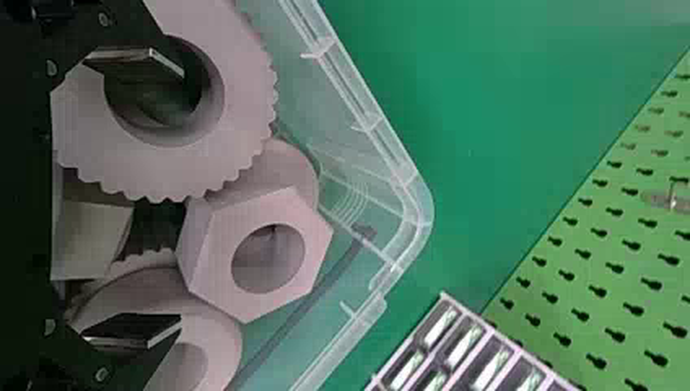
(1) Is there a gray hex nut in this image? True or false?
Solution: True
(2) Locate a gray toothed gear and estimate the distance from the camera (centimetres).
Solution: (248, 90), 17.7 cm
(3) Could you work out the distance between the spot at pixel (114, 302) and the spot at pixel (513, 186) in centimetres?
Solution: 53.9
